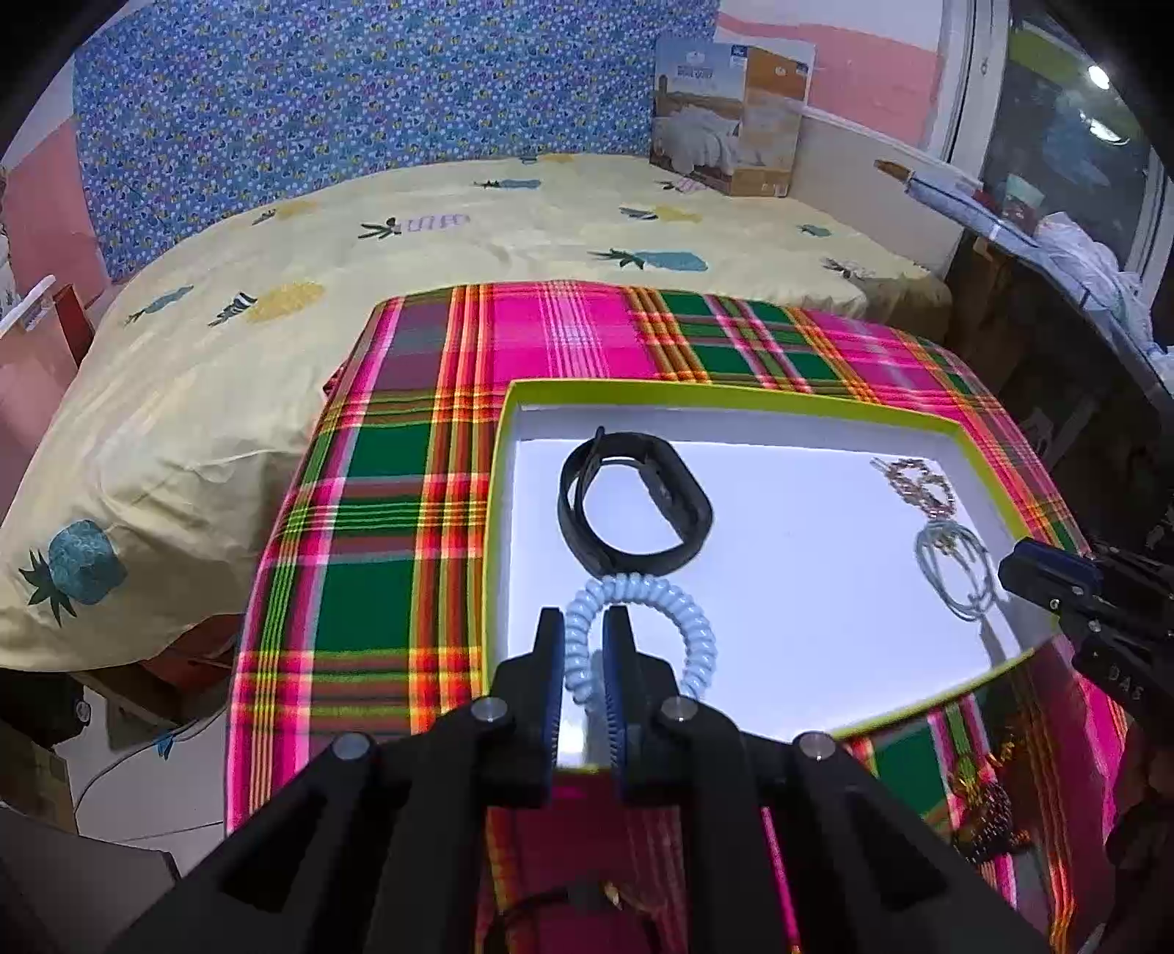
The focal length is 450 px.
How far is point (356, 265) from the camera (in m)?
0.52
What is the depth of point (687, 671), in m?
0.14
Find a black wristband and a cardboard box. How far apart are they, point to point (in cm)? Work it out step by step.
Black wristband: at (674, 488), depth: about 17.6 cm
Cardboard box: at (706, 140), depth: about 99.1 cm
Gap across the image: about 113.7 cm
Depth gap = 99.1 - 17.6 = 81.5 cm
Straight-line distance = sqrt(gap across the image^2 + depth gap^2) = sqrt(113.7^2 + 81.5^2) = 139.9 cm
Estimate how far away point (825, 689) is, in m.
0.14
